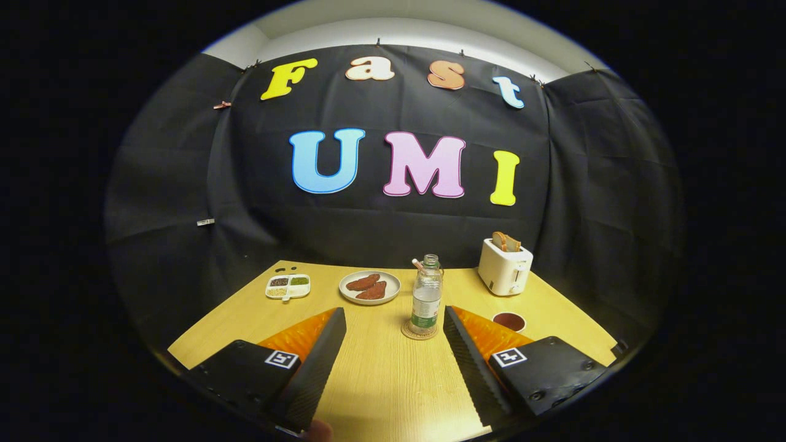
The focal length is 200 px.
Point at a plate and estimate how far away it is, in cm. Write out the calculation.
Pixel: (394, 284)
Endpoints: (339, 287), (400, 287)
Apparent span = 400 - 339 = 61 px
Real span ≈ 20.8 cm
Depth = focal length × real span / apparent span = 200 × 20.8 / 61 = 68.2 cm
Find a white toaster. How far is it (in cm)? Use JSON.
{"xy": [503, 267], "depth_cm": 56.6}
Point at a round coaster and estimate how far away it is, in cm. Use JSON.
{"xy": [410, 335], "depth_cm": 41.5}
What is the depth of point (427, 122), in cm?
79.8
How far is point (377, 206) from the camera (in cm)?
82.5
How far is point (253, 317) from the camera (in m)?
0.394
